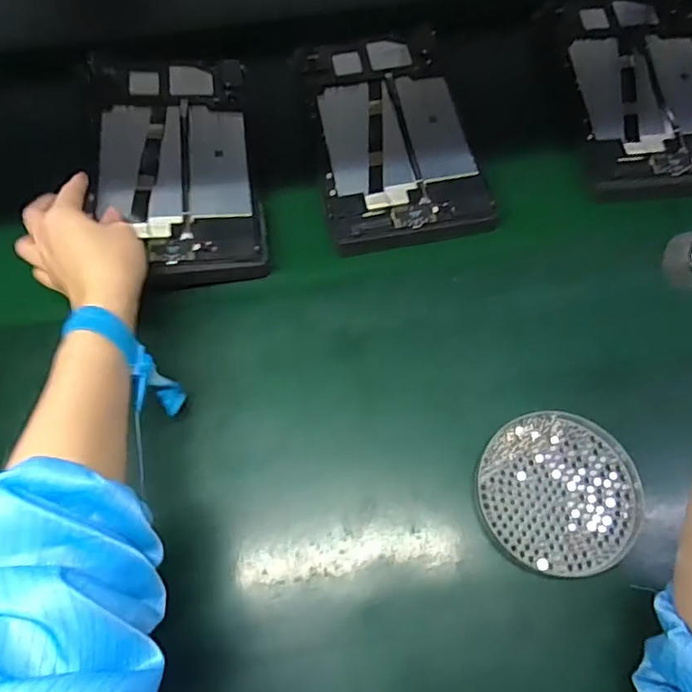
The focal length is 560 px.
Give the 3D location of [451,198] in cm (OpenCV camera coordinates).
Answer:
(9.5, -13.4, 50.8)

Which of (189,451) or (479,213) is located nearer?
(189,451)

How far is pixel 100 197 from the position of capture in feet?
1.616

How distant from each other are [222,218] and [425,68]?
0.865 feet

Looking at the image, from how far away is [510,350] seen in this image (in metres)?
0.478

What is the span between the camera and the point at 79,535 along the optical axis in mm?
266

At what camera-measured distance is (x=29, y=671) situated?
0.769ft

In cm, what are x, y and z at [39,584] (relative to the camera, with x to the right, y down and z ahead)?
(-13.1, 10.2, 23.9)

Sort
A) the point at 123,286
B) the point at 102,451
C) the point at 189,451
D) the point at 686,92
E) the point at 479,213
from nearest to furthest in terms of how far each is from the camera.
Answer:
1. the point at 102,451
2. the point at 123,286
3. the point at 189,451
4. the point at 479,213
5. the point at 686,92

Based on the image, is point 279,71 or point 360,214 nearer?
point 360,214

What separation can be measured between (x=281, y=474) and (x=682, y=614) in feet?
0.886

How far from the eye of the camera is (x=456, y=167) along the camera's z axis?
0.523 meters

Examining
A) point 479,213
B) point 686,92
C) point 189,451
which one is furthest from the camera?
point 686,92

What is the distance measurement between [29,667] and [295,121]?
482 mm

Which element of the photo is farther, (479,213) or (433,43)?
(433,43)

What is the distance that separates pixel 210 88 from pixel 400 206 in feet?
0.766

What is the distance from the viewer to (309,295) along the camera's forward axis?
487mm

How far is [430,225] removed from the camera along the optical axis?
500 mm

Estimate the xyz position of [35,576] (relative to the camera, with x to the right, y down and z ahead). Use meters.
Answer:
(-0.135, 0.100, 0.243)

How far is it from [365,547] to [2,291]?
22.64 inches

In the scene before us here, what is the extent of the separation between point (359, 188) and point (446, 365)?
0.595 ft

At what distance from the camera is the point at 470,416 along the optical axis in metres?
0.456

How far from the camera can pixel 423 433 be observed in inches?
17.59
